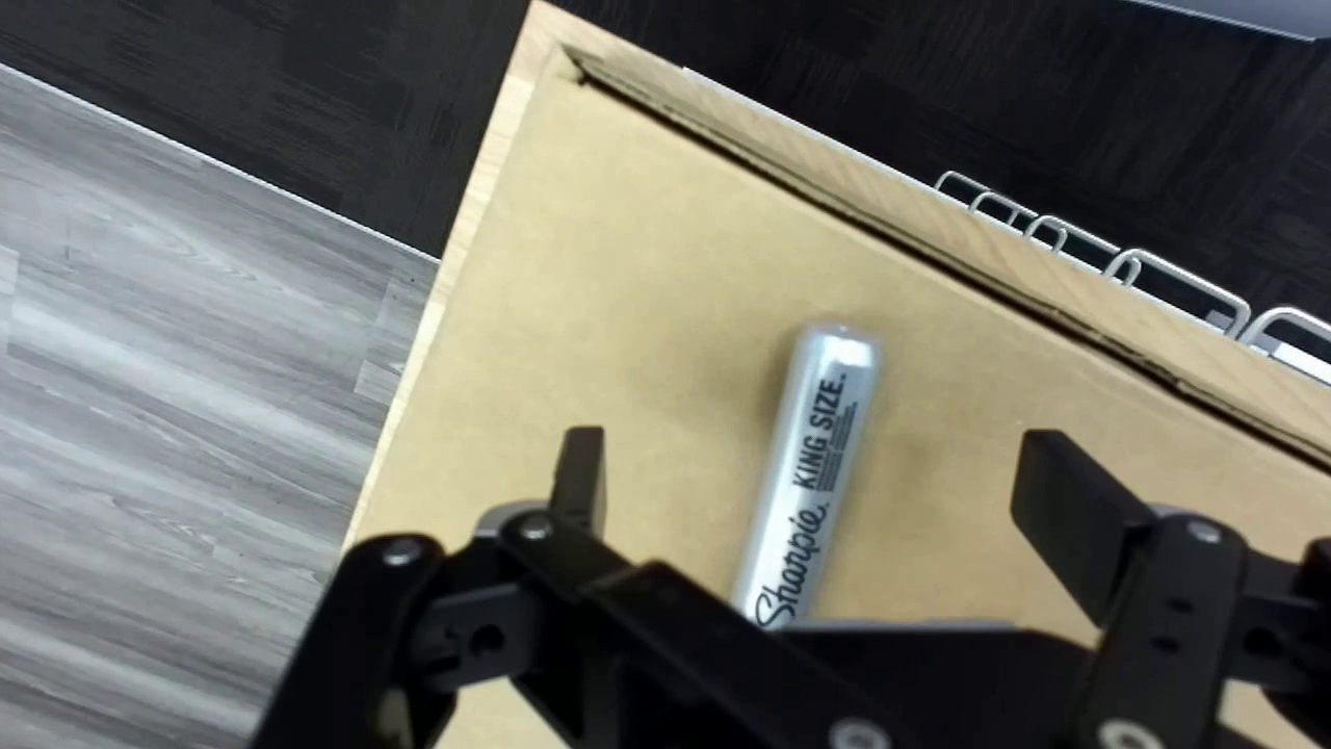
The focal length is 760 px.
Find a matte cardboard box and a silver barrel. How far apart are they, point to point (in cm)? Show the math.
Matte cardboard box: at (690, 230), depth ≈ 18.2 cm
Silver barrel: at (834, 357), depth ≈ 17.6 cm
Offset across the image ≈ 4.5 cm
Depth offset = 18.2 − 17.6 = 0.6 cm
Distance = √(offset across the image² + depth offset²) = √(4.5² + 0.6²) = 4.5 cm
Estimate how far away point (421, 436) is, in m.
0.203
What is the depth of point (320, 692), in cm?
8.2
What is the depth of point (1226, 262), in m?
1.145
